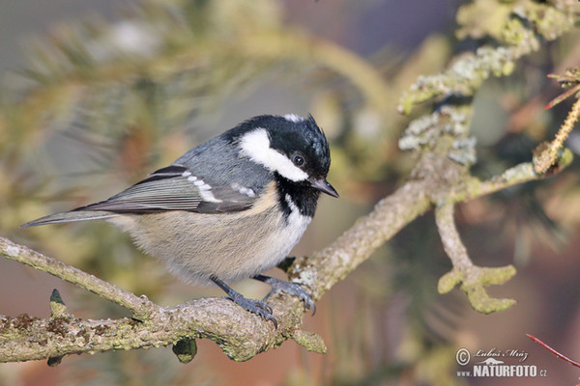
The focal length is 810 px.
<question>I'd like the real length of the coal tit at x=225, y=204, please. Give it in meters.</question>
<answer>Roughly 0.103 meters</answer>
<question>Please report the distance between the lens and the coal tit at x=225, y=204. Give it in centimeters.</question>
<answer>Roughly 26.7 centimeters</answer>
